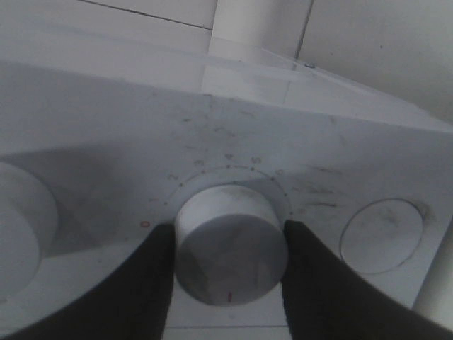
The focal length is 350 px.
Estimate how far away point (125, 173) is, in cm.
11.2
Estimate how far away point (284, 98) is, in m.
0.126
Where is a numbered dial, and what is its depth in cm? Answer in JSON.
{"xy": [230, 213], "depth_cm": 10.3}
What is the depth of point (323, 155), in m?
0.122
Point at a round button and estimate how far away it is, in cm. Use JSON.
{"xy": [386, 237], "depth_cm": 14.0}
